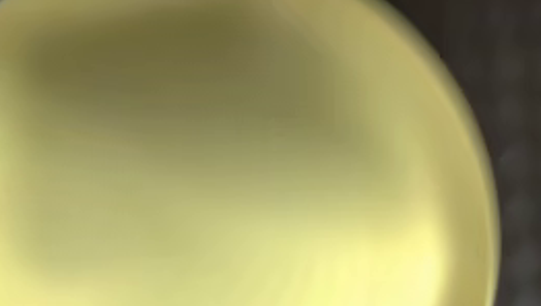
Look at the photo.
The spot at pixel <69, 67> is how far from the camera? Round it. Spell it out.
twenty-two centimetres
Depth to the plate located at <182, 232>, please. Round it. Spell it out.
twenty-two centimetres
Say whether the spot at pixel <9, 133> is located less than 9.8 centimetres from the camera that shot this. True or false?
false
